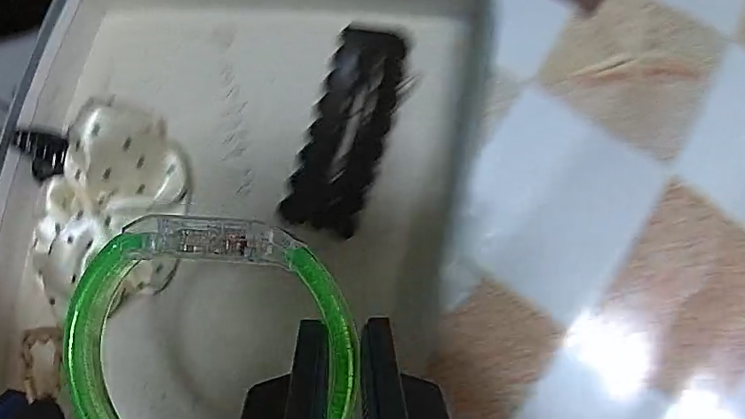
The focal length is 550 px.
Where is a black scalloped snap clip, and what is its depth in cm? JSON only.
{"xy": [331, 181], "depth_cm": 18.6}
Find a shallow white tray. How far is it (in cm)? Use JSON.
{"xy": [227, 52], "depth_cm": 23.3}
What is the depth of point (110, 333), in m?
0.219
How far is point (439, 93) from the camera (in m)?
0.199
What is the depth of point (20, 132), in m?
0.234
